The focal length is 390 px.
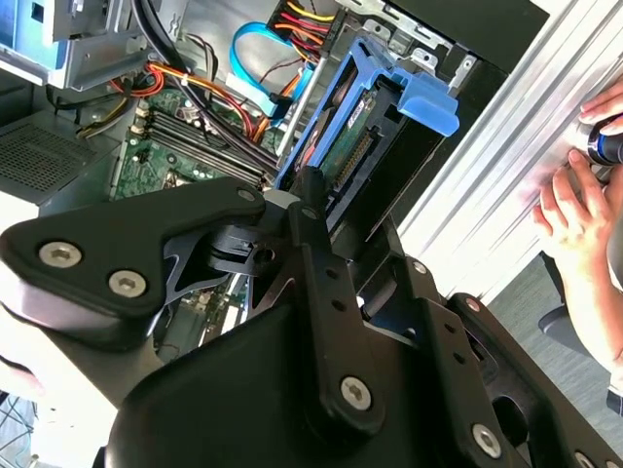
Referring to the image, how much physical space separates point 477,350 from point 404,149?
6.3 centimetres

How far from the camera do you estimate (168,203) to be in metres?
0.092

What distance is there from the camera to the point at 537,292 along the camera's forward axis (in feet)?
5.302

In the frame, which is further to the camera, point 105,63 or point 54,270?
point 105,63

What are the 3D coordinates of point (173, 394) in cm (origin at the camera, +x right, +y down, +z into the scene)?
(-2.1, 2.4, 5.8)

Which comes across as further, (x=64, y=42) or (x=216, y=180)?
(x=64, y=42)

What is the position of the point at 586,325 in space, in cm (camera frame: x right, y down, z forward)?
(39.1, 13.2, 54.0)

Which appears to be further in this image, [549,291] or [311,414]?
[549,291]

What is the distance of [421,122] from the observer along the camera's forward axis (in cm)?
11.4

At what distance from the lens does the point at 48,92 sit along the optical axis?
1.314 feet

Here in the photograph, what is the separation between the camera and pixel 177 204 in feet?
0.305

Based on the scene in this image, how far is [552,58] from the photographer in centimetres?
38.3

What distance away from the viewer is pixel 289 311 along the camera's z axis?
84 mm

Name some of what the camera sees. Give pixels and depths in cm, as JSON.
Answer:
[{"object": "disk", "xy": [375, 111], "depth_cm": 12.4}]

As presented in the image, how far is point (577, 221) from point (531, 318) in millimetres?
1499

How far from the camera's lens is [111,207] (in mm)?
82

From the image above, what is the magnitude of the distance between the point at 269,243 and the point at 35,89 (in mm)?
432

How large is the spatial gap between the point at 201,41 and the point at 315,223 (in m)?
0.300
